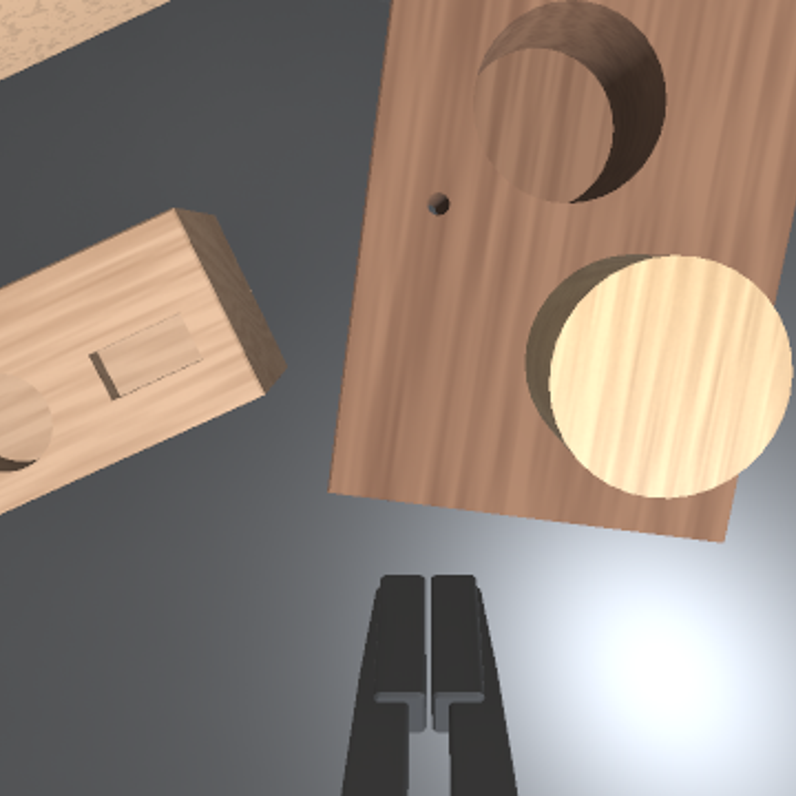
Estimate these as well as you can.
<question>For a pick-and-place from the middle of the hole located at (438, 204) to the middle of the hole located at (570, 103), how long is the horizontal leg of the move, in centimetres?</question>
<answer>3.1 cm.</answer>
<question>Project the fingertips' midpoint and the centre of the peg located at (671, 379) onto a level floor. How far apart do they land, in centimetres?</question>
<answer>5.4 cm.</answer>
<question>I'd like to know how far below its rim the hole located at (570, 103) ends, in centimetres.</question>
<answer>3.9 cm.</answer>
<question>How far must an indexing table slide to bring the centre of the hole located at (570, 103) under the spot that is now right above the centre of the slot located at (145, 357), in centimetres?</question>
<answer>9.6 cm.</answer>
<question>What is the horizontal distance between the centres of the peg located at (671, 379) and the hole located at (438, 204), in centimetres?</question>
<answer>4.9 cm.</answer>
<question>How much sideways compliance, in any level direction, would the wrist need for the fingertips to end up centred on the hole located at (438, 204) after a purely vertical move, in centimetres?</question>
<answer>6.5 cm.</answer>
